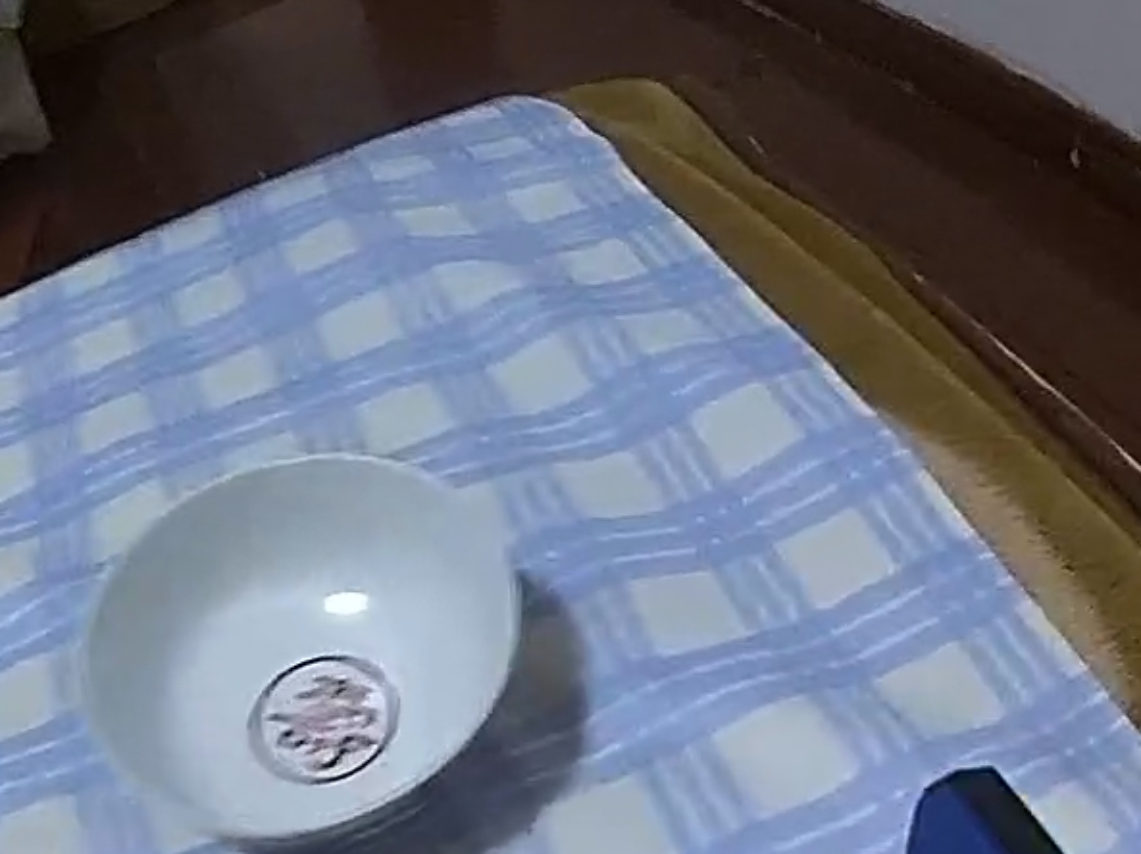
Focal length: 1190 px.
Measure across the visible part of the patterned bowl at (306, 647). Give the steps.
Physical size ≈ 11.6 cm
Edge pixels: (92, 728), (516, 570)
Apparent size = sqrt((516 - 92)^2 + (728 - 570)^2) = 452 px
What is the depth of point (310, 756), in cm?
31.6
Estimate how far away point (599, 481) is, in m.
0.370
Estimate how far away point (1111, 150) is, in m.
1.000
